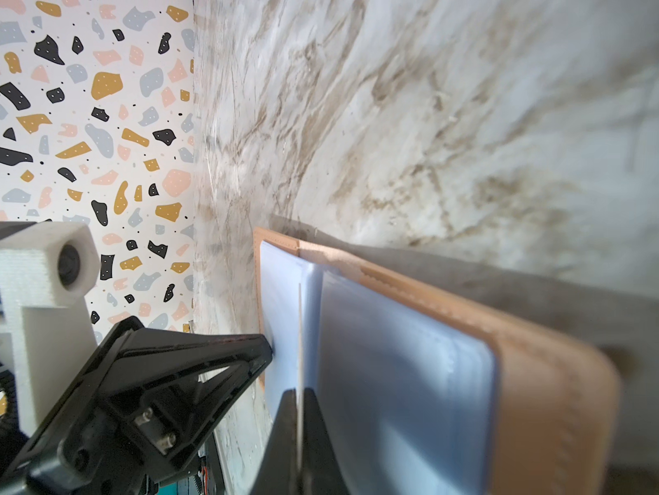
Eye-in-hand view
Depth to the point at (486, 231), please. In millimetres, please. 66 mm
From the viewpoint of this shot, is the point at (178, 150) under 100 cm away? Yes
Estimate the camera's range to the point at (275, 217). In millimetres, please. 170 mm
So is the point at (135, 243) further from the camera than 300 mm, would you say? Yes
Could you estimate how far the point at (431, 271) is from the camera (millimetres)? 78 mm
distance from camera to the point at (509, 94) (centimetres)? 6.2 cm
